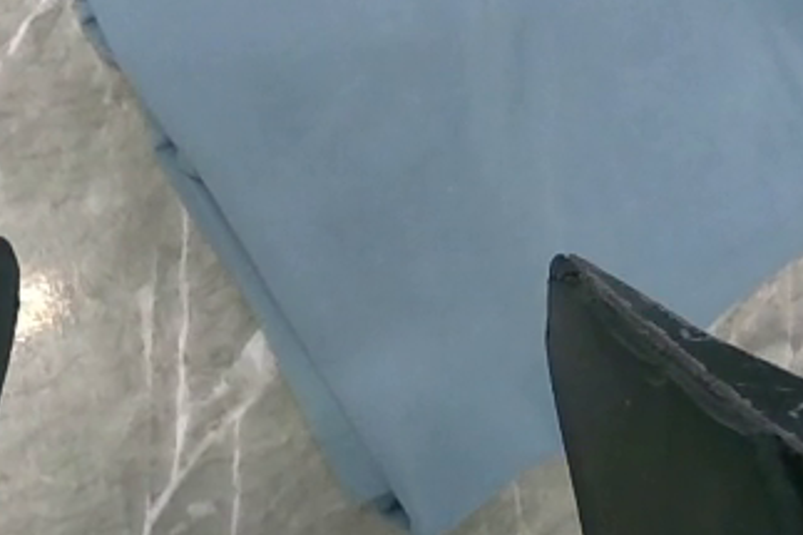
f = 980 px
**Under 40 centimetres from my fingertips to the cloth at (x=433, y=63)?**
yes

